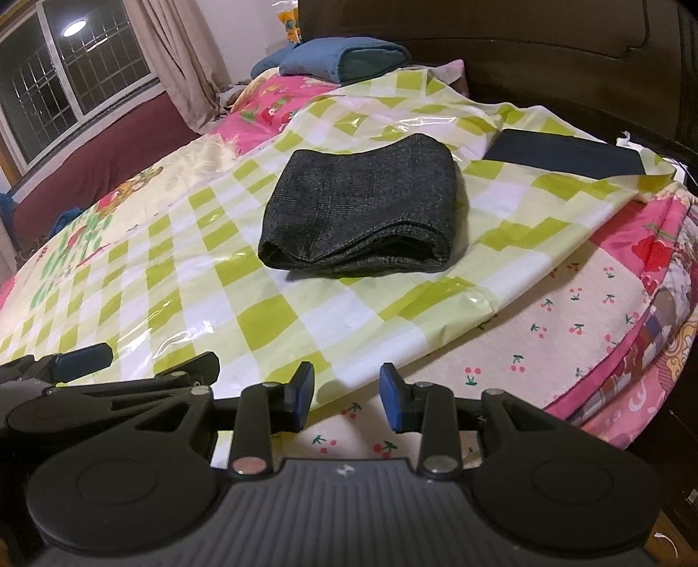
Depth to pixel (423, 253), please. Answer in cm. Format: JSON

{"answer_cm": 28.1}

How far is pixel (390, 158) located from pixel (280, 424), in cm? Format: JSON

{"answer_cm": 37.1}

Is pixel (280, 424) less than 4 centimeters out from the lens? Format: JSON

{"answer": false}

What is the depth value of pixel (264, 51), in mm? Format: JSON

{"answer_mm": 1795}

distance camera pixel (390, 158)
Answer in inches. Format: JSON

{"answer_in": 15.2}

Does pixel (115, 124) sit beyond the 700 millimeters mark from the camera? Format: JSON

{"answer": true}

